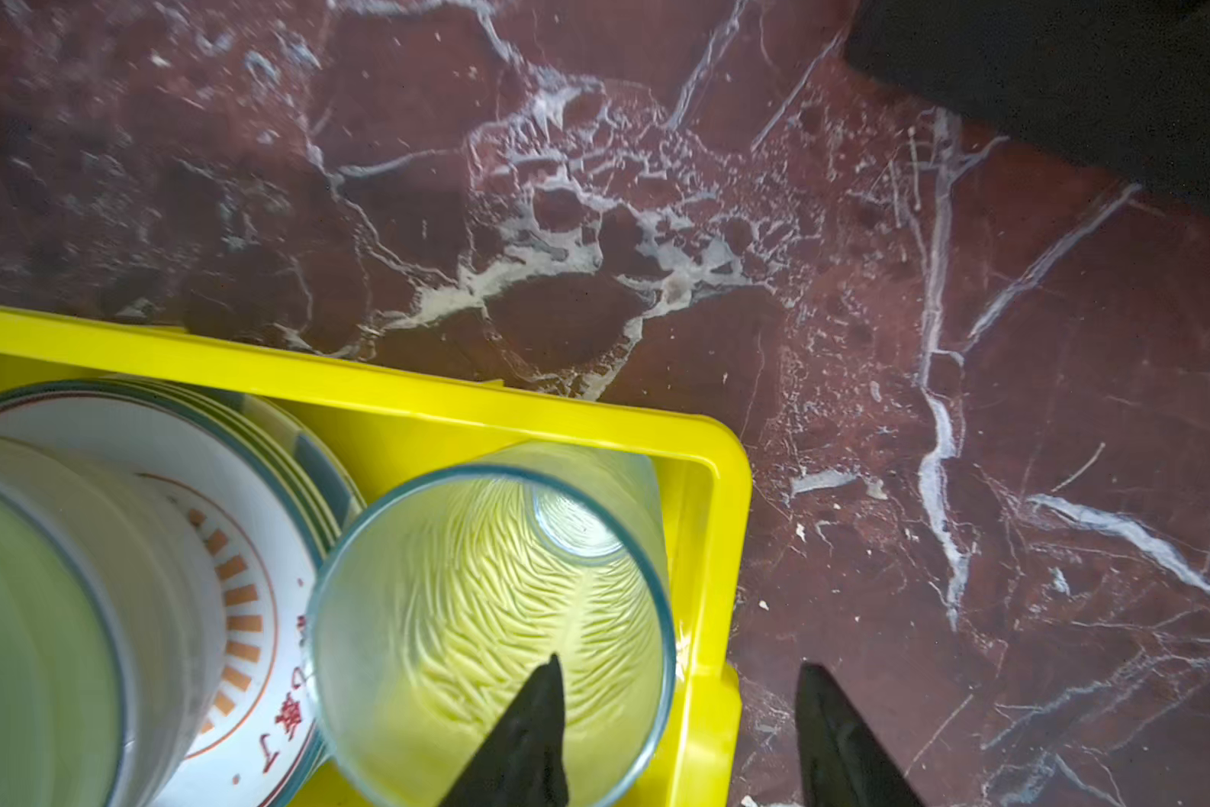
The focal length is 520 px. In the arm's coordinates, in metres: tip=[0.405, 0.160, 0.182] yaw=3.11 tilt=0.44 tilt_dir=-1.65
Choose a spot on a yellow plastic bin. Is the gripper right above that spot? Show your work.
Yellow plastic bin: pixel (474, 419)
Spot straight below the gripper: (669, 635)
Gap right in the image ≈ -0.059 m
Gap up in the image ≈ 0.042 m
Image right, in the arm's axes = (cos(yaw), sin(yaw)) = (cos(3.11), sin(3.11)) = (-1.000, 0.032)
Image up, in the arm's axes = (-sin(yaw), cos(yaw)) = (-0.032, -1.000)
Move = gap right · image right + gap up · image up = -0.059 · (-1.000, 0.032) + 0.042 · (-0.032, -1.000) = (0.058, -0.044) m
Target = tip + move = (0.405, 0.160) + (0.058, -0.044) = (0.463, 0.116) m
Length of the move = √(0.058² + (-0.044)²) = 0.073 m
Lined up (within 0.02 m)? 0.073 ≥ 0.02, so no
